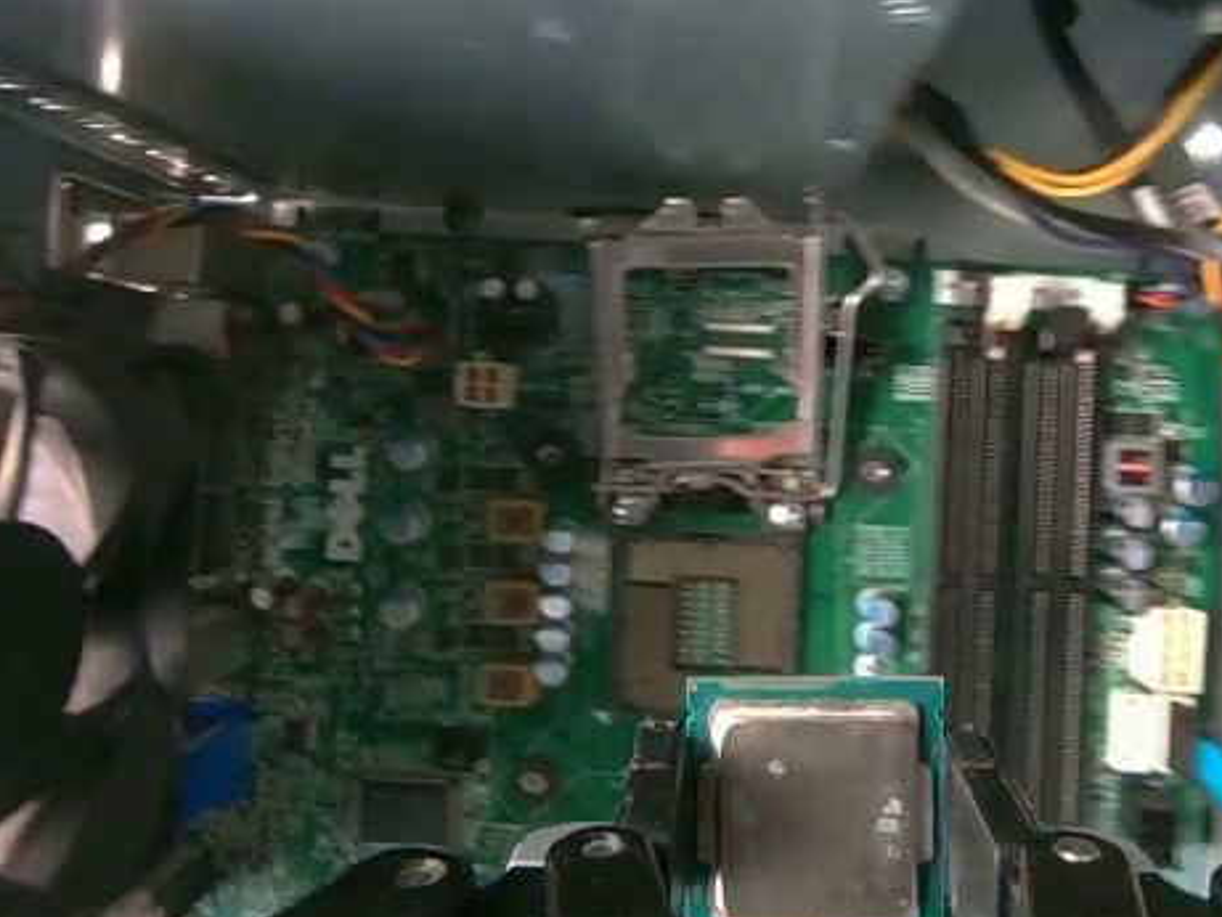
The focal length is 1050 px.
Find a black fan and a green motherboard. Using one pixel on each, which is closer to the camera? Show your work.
Black fan: at (41, 454), depth ≈ 16.9 cm
Green motherboard: at (465, 640), depth ≈ 23.9 cm
Comparison: 16.9 < 23.9
Closer to the camera: black fan
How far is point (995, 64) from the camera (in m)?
0.26
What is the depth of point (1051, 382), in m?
0.24
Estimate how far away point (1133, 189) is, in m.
0.25
